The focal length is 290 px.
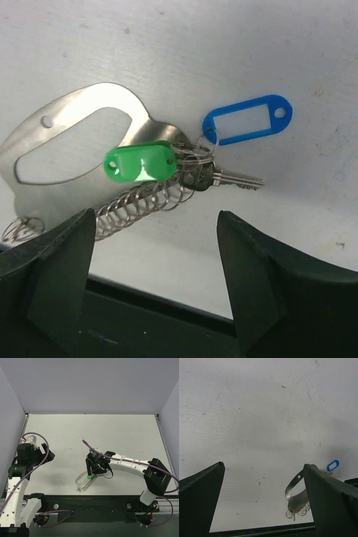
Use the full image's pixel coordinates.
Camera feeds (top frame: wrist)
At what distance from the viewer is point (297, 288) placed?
6.6 centimetres

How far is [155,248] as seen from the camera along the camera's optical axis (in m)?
0.226

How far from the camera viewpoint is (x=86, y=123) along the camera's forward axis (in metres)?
0.181

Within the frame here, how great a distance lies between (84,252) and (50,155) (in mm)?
100

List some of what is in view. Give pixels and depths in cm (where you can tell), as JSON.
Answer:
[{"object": "green tag", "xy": [140, 163], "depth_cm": 17.7}, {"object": "keyring", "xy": [77, 101]}, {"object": "blue tag", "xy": [248, 118], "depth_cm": 16.6}]

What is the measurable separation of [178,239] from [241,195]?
0.193 feet

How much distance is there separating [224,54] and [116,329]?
0.269m

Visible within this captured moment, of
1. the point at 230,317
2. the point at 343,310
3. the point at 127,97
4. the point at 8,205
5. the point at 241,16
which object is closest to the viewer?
the point at 343,310

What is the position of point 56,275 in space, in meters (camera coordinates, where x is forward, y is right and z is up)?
(0.090, -0.038, -0.031)

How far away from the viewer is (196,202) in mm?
199

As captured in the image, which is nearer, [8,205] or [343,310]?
[343,310]

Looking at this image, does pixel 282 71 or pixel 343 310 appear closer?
pixel 343 310

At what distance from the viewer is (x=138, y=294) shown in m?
0.259

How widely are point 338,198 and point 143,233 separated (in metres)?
0.132

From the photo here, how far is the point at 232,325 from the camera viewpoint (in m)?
0.261

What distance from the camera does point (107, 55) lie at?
6.23 inches

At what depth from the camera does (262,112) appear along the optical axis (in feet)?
0.535

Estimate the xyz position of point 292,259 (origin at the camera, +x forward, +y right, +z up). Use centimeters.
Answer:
(8.5, 3.2, -2.3)
